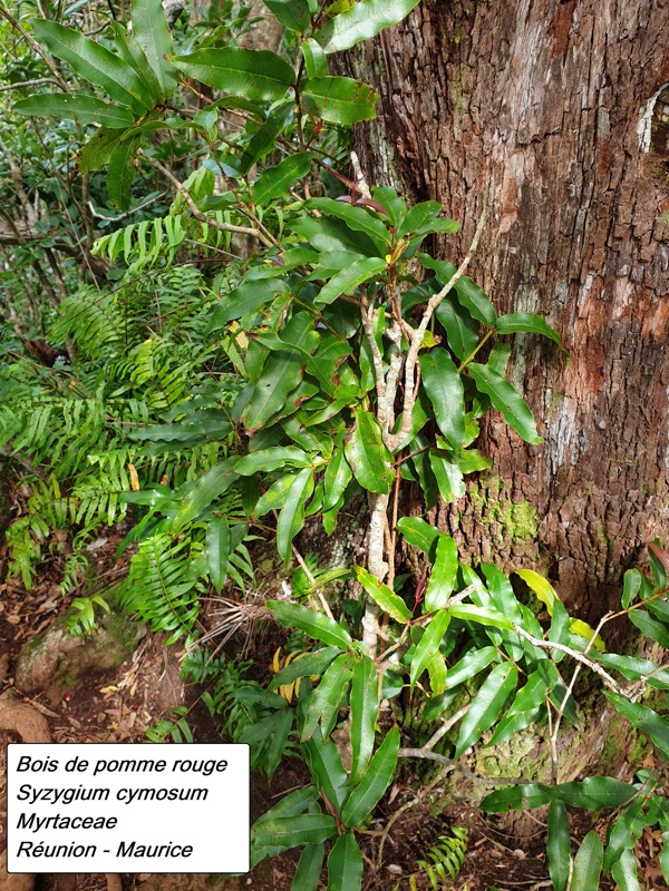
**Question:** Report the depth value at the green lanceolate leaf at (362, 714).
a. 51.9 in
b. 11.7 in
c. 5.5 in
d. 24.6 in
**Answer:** d.

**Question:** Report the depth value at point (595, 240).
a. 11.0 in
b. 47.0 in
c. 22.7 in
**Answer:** c.

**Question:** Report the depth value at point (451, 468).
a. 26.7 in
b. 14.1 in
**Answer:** a.

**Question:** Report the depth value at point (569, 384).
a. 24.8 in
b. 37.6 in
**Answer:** a.

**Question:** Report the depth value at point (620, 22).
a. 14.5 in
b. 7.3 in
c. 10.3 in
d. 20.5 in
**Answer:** d.

